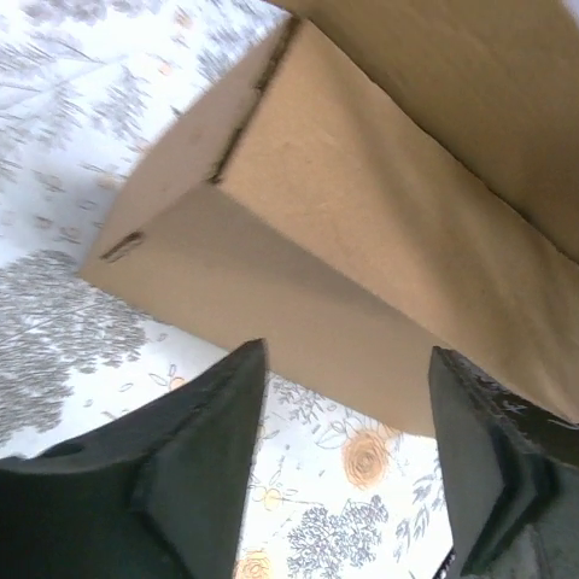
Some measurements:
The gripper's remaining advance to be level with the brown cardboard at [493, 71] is 6.1 centimetres.
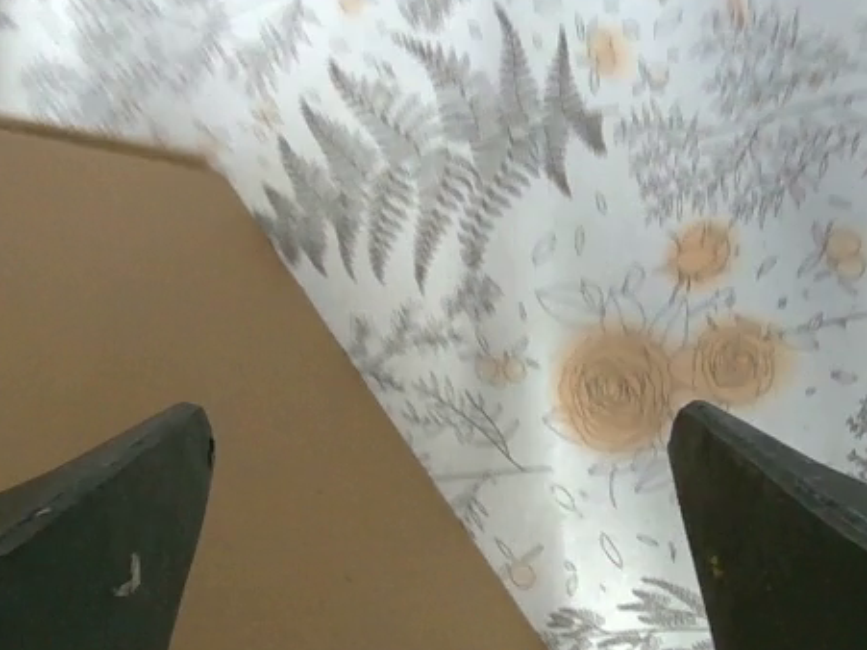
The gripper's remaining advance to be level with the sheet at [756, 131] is 14.8 centimetres.
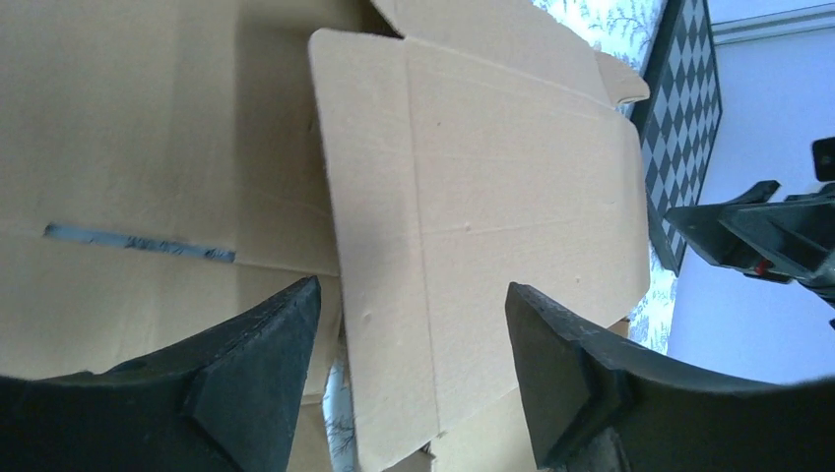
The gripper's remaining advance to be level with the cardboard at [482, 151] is 9.5 centimetres.
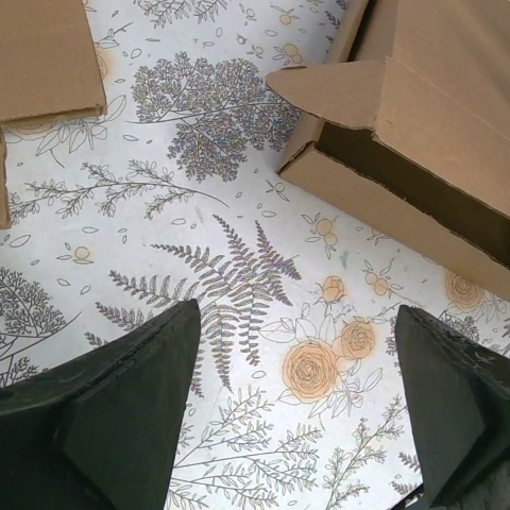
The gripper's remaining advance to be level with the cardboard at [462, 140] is 8.4 centimetres.
